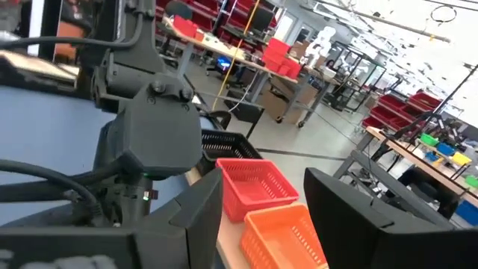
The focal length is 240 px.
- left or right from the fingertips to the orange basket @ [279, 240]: Right.
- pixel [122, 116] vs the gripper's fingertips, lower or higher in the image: Higher.
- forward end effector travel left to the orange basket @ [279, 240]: 23.8 centimetres.
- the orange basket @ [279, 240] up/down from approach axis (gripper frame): Down: 26.7 centimetres.
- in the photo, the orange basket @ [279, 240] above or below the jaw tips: Below.
